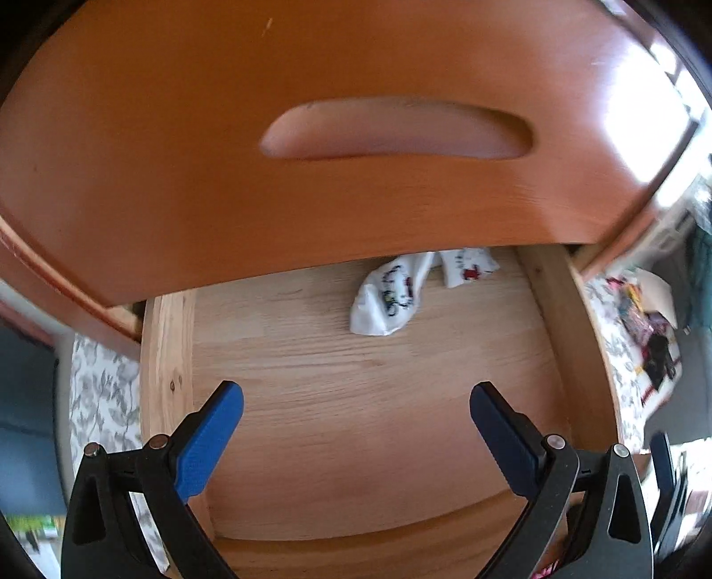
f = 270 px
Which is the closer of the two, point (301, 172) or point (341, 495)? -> Pretty sure it's point (301, 172).
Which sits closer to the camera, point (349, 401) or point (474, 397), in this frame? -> Looks like point (474, 397).
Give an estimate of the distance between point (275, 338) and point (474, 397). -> Just about 17 centimeters.
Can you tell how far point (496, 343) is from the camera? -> Somewhere near 22 centimeters.
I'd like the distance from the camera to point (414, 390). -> That's 21 centimeters.
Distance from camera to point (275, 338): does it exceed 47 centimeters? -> No.
